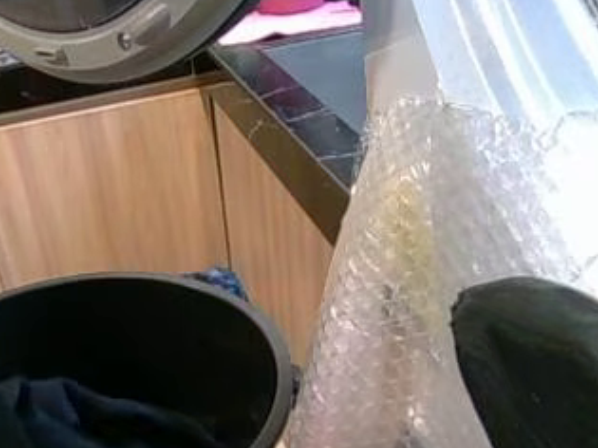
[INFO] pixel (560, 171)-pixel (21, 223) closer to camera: pixel (560, 171)
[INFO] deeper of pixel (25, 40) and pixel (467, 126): pixel (25, 40)
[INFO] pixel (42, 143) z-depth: 1130 millimetres
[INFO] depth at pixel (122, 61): 442 millimetres
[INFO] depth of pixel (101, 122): 1132 millimetres
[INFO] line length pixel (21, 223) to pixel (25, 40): 760 millimetres
